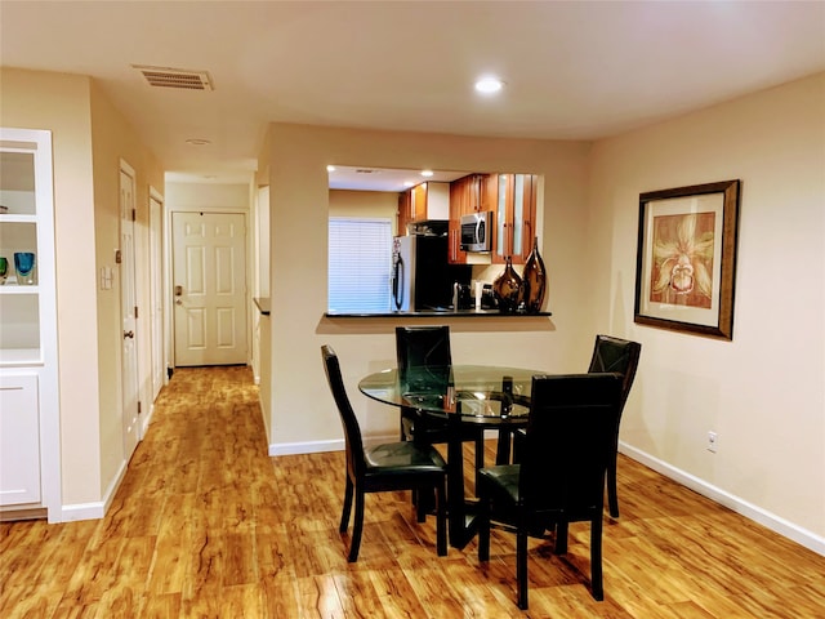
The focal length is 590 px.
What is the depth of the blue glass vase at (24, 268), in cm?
307.2
